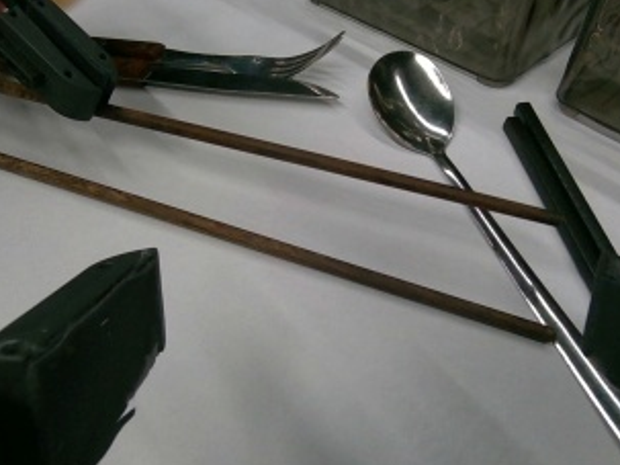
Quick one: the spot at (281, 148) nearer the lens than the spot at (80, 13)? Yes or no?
Yes

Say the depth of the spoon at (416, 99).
Approximately 18.7 cm

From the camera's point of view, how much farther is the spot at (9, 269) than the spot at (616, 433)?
Approximately 6.0 cm

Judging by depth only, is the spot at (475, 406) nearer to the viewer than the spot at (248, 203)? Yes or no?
Yes

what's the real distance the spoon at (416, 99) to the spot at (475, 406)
Approximately 12.4 cm

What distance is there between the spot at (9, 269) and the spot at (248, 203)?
Approximately 9.3 cm

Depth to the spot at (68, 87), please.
Approximately 17.3 cm

